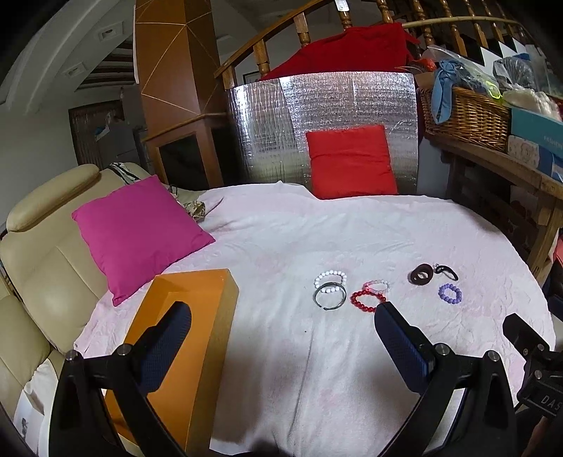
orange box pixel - <196, 346>
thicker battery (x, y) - Not in view.
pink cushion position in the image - <137, 229>
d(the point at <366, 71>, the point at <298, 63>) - 352 mm.
